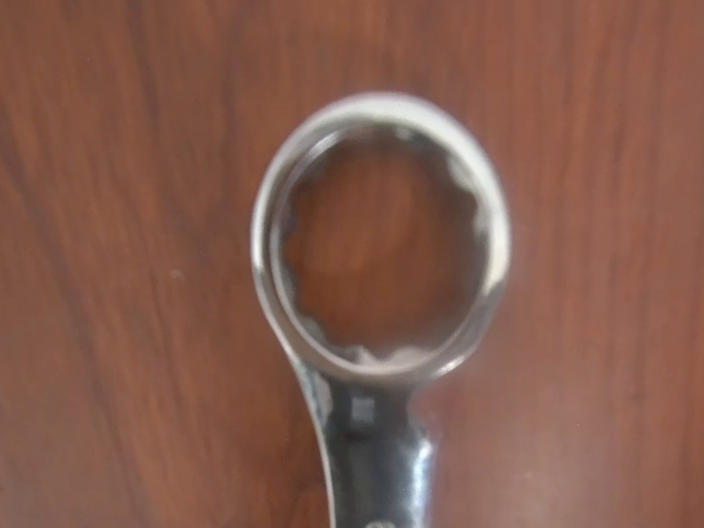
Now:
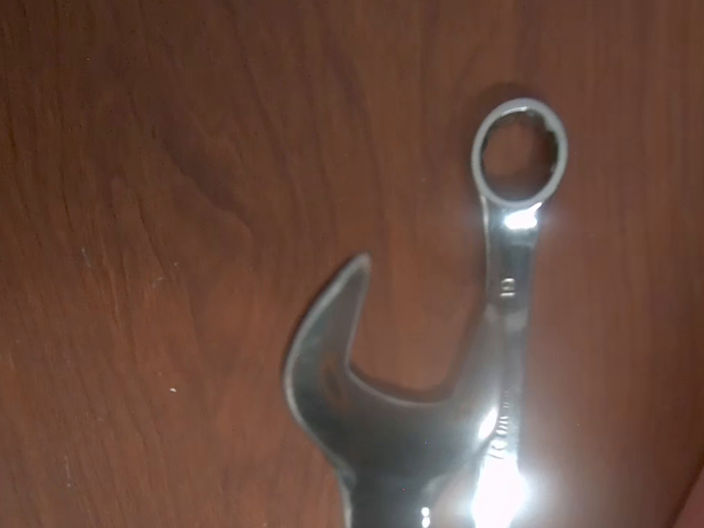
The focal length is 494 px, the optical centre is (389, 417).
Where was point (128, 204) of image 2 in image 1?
out of view
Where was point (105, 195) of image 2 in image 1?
out of view
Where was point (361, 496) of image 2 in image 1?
moved
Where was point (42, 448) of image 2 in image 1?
out of view
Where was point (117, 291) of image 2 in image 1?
out of view
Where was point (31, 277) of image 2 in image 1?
out of view
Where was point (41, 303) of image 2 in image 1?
out of view
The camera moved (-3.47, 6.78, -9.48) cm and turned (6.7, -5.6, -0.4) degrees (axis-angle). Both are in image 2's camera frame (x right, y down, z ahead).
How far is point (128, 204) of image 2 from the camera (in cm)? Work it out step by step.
In image 1: out of view, so can't triangulate
Estimated depth ≈ 17.7 cm
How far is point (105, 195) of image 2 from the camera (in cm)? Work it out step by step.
In image 1: out of view, so can't triangulate
Estimated depth ≈ 17.6 cm
